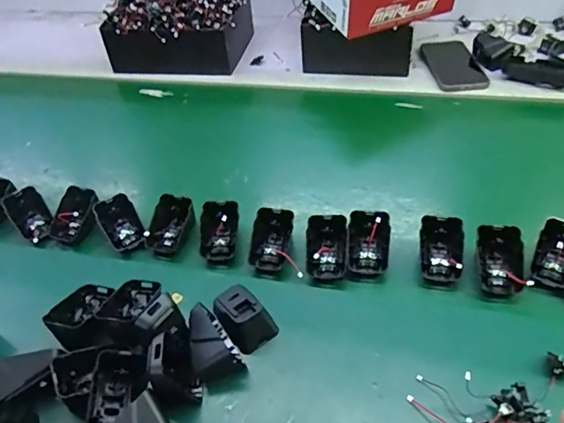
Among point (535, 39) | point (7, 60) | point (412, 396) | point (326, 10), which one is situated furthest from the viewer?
point (7, 60)

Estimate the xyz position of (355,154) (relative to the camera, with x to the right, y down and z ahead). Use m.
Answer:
(0.119, -0.091, 0.769)

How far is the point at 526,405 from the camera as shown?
1.241ft

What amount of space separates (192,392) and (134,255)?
195 mm

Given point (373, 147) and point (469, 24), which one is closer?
point (373, 147)

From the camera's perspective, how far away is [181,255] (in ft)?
1.823

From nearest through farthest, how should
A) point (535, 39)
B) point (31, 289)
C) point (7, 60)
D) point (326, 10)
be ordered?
point (31, 289), point (326, 10), point (535, 39), point (7, 60)

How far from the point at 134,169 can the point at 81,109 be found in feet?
0.467

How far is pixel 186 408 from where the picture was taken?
431 mm

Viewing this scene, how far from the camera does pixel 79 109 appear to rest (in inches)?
33.05

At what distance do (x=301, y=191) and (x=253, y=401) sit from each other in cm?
42.7

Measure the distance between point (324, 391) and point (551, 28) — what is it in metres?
0.791

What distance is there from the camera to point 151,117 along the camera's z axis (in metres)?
0.832

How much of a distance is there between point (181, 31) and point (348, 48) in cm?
27.3

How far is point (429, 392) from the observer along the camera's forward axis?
0.411 meters

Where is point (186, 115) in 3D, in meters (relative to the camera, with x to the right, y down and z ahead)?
(-0.162, -0.162, 0.810)

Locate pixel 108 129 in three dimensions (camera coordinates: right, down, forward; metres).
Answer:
(-0.310, -0.146, 0.855)

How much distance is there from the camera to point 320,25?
0.747 meters

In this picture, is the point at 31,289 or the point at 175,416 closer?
the point at 175,416

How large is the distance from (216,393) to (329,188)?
0.431m

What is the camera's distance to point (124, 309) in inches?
19.49

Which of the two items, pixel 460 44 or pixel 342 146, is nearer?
pixel 342 146

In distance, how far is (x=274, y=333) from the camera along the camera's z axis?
0.466m
